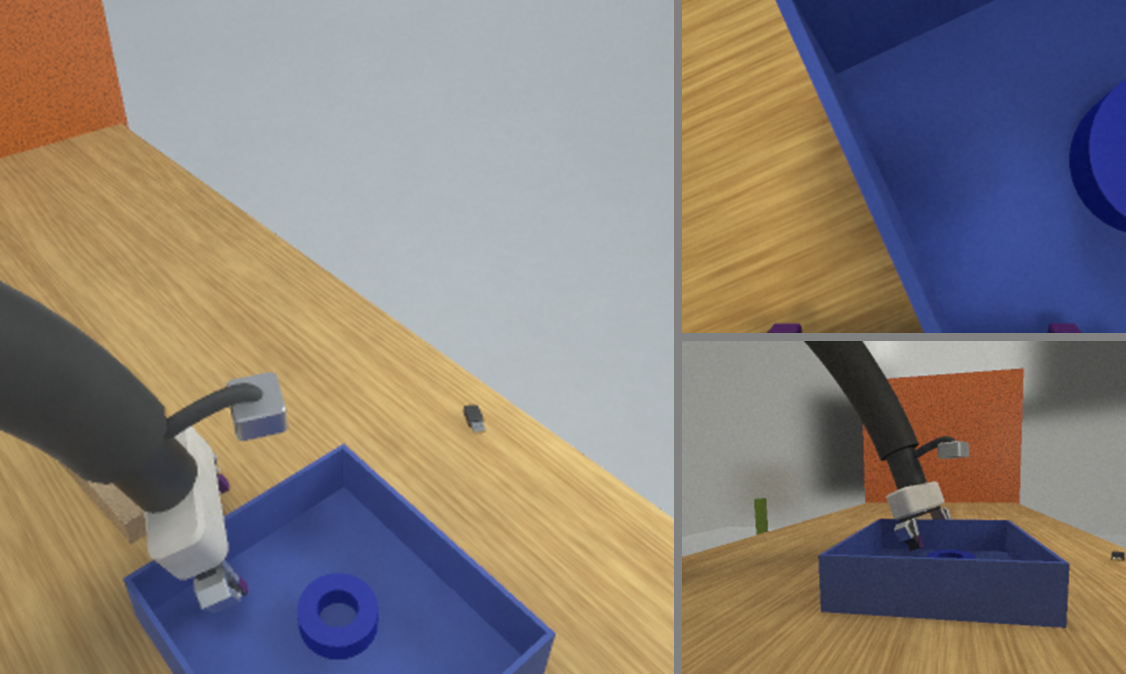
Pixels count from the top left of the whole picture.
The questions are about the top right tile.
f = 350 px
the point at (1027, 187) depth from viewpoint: 14.4 cm.
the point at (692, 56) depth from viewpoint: 17.4 cm.
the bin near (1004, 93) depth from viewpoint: 15.4 cm.
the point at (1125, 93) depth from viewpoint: 13.0 cm.
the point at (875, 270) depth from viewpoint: 14.5 cm.
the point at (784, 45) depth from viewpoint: 17.2 cm.
